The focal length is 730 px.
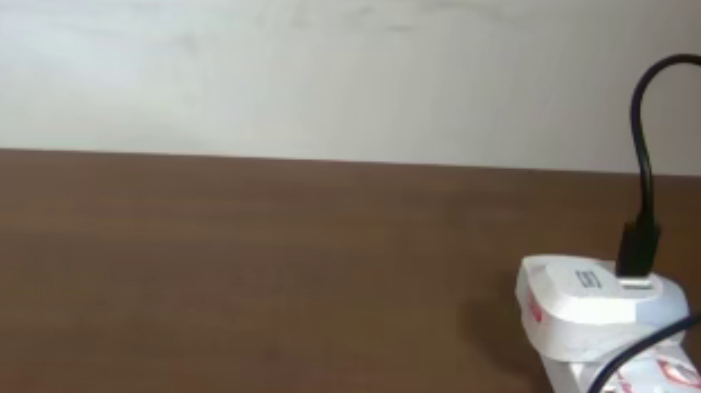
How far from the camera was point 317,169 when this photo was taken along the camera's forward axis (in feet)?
2.03

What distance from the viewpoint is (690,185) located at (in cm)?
64.8

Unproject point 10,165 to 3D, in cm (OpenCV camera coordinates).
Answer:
(-28.5, -2.7, 57.7)

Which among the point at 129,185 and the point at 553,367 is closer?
the point at 553,367

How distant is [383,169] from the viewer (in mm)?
630

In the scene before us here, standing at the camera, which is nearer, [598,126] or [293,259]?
[293,259]

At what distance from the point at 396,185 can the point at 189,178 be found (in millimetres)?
167

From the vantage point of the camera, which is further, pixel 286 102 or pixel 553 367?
pixel 286 102

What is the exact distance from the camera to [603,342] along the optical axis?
14.43 inches

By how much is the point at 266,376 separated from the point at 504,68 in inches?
13.76

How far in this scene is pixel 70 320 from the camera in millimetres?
397

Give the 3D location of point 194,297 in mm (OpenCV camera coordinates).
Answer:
(-95, 61, 431)

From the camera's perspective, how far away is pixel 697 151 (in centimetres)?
65.7

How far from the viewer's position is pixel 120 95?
59.8cm

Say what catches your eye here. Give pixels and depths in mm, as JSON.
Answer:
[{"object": "white adapter", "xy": [601, 299], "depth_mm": 361}]

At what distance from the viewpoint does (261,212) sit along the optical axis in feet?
1.77

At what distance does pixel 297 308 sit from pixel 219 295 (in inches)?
1.94

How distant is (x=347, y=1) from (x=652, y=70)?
243 mm
